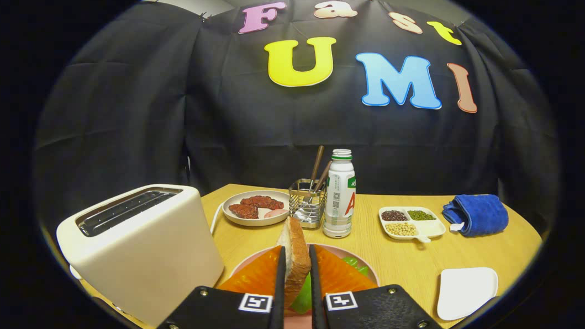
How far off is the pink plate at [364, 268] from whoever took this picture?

18.5 cm

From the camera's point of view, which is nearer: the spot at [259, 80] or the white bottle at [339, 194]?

the white bottle at [339, 194]

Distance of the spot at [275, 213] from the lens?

42.6 cm

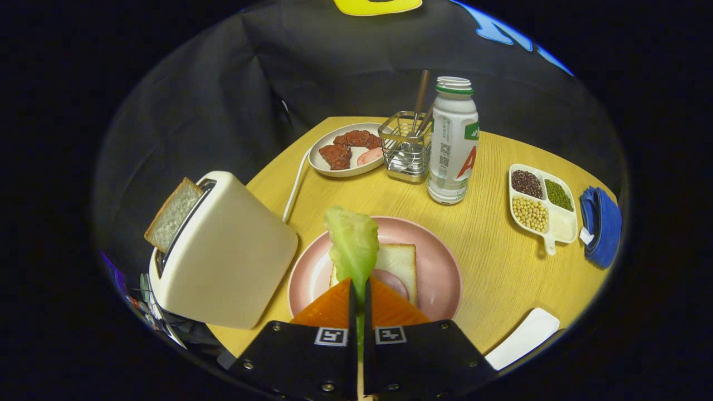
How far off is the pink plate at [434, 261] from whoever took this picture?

17.9 cm

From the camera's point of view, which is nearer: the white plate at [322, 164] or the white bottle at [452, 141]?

the white bottle

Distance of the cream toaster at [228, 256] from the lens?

14.0 cm

